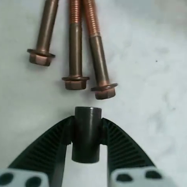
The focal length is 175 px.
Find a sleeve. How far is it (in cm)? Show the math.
Pixel: (85, 142)
Edges: (85, 163), (89, 106)
Span in the image = √((89 − 85)² + (163 − 106)²) = 57 px
True span ≈ 3.7 cm
Depth = focal length × true span ÷ span in the image = 175 × 3.7 ÷ 57 = 11.4 cm
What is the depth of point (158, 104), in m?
0.14
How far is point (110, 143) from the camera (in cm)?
10.0
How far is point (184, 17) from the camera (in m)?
0.14
